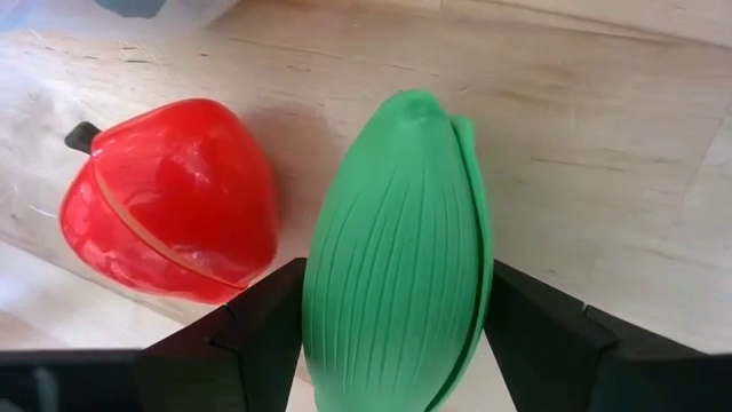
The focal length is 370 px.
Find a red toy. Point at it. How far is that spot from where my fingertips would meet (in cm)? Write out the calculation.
Where the fingertips would meet: pixel (398, 271), depth ≈ 10.9 cm
Red toy: pixel (168, 206), depth ≈ 9.0 cm
Ahead = object depth - fingertip depth = 9.0 - 10.9 = -1.9 cm
Right of the fingertips ≈ -5.9 cm
Down from the fingertips ≈ -1.9 cm
Total distance = √(ahead² + right² + down²) = √((-1.9)² + (-5.9)² + (-1.9)²) = 6.5 cm
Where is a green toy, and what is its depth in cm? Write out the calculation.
Position in the image: (400, 263)
Edges: (311, 251), (492, 251)
Size in the image = 492 - 311 = 181 px
Physical size ≈ 4.1 cm
Distance from the camera = focal length × physical size / size in the image = 370 × 4.1 / 181 = 8.4 cm
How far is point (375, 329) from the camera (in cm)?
8.1
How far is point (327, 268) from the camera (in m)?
0.08
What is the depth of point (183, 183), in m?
0.09
